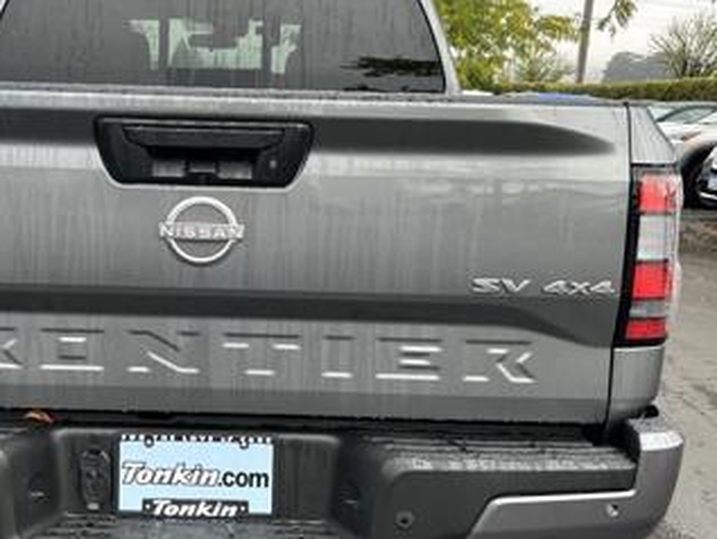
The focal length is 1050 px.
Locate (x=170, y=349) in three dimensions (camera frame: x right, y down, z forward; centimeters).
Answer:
(-42, 18, 230)

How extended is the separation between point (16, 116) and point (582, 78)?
31959 mm

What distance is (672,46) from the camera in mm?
41177

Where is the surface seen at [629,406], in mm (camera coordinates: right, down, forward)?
(619, 316, 2527)

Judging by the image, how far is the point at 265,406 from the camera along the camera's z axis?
2373mm

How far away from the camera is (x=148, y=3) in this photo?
3511 mm

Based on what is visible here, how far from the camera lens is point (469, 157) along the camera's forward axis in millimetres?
2333

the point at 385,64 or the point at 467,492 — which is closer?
the point at 467,492

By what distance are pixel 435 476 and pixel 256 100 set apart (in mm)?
909

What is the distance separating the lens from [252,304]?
2302 mm

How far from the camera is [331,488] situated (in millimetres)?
2431

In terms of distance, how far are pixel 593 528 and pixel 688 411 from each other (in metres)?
3.52

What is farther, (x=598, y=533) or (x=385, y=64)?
(x=385, y=64)

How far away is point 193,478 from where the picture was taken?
93.6 inches

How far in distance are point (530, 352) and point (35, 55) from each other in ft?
6.65

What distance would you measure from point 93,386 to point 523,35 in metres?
26.5

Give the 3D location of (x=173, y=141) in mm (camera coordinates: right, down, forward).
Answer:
(-403, -279, 2245)

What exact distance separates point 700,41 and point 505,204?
40.6m

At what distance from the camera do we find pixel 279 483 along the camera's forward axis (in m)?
2.41

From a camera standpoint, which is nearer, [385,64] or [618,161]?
[618,161]

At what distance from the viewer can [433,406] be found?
241 centimetres
